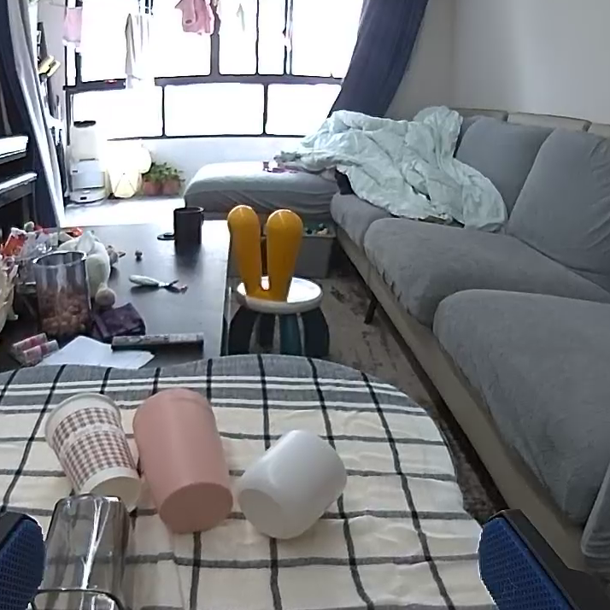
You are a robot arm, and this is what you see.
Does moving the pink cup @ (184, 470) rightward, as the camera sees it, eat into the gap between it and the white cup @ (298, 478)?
Yes.
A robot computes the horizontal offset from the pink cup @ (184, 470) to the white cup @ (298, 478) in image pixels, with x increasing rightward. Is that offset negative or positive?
Positive.
